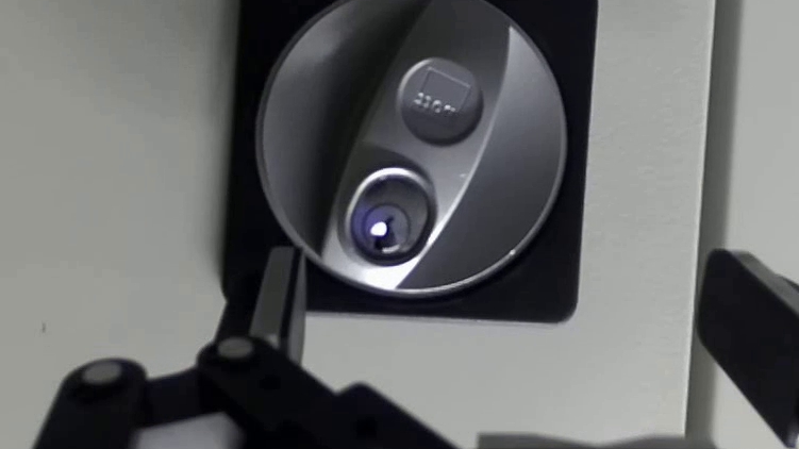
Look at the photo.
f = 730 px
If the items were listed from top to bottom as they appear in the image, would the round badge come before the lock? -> yes
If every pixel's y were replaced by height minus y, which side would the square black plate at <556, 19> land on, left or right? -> right
